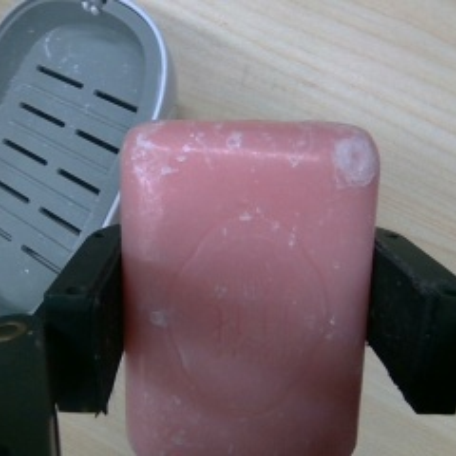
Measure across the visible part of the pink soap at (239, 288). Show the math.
Actual span ≈ 4.8 cm
Edge pixels: (126, 288), (367, 288)
Apparent span = 367 − 126 = 241 px
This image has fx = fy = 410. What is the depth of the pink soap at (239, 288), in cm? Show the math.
Distance = focal length × actual span ÷ apparent span = 410 × 4.8 ÷ 241 = 8.2 cm
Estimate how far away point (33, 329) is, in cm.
6.8
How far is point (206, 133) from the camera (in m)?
0.08
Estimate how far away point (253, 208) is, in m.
0.08
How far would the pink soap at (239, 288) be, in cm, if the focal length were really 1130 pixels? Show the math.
Distance = focal length × actual span ÷ apparent span = 1130 × 4.8 ÷ 241 = 22.5 cm
